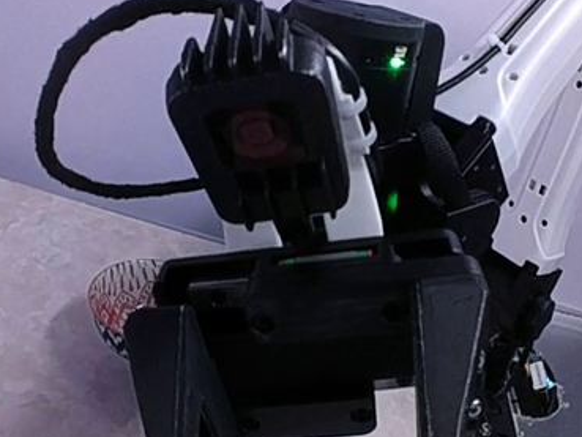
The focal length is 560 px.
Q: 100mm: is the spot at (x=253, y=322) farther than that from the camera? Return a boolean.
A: True
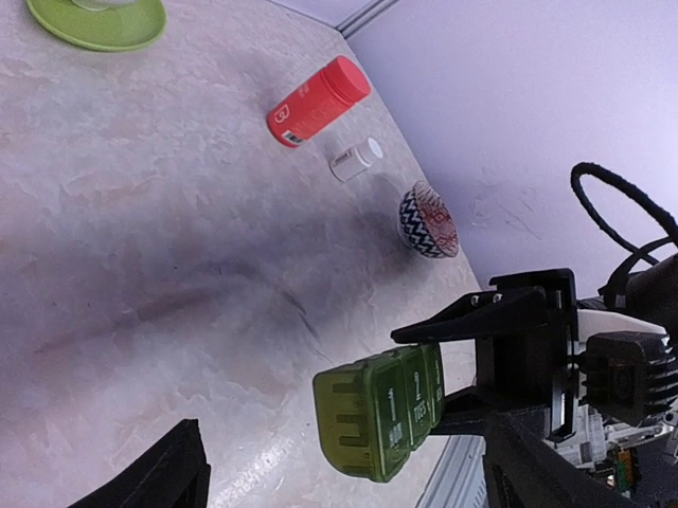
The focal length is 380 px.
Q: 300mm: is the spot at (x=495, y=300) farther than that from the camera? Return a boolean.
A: False
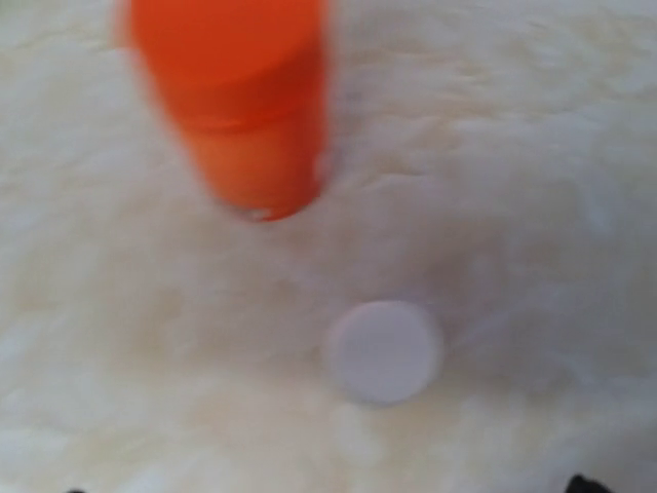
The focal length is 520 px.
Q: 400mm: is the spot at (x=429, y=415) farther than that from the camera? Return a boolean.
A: False
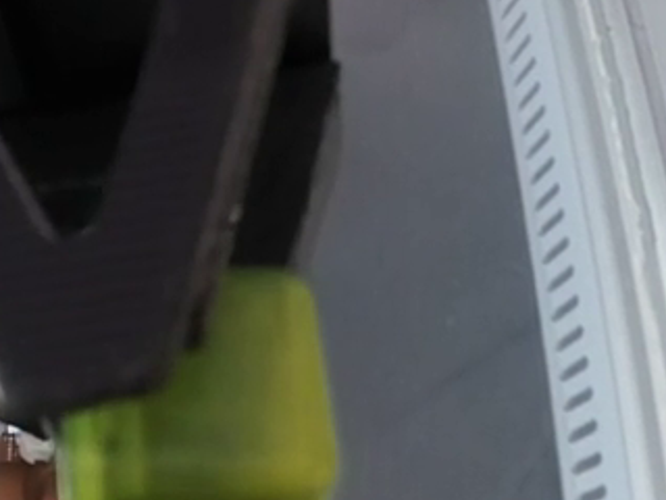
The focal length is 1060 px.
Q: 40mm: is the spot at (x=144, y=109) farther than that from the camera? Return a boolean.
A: True
